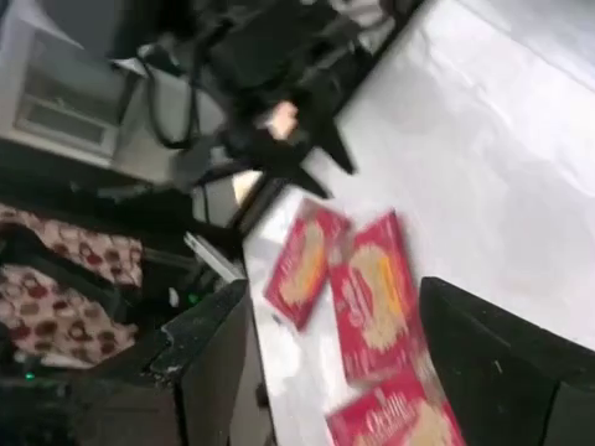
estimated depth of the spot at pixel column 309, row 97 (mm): 297
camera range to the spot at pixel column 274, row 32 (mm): 241
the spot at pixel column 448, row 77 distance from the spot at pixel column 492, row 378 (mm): 420
